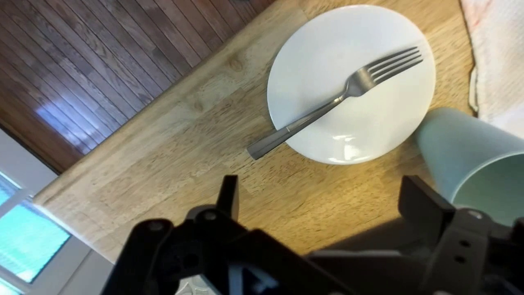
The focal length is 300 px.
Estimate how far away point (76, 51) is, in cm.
132.1
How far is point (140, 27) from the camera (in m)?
1.25
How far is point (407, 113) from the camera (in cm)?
32.9
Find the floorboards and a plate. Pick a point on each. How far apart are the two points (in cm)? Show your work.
Floorboards: pixel (110, 62), depth ≈ 133.5 cm
Plate: pixel (327, 66), depth ≈ 32.1 cm
Offset across the image ≈ 80.7 cm
Depth offset = 133.5 - 32.1 = 101.4 cm
Straight-line distance = sqrt(offset across the image^2 + depth offset^2) = sqrt(80.7^2 + 101.4^2) = 129.6 cm
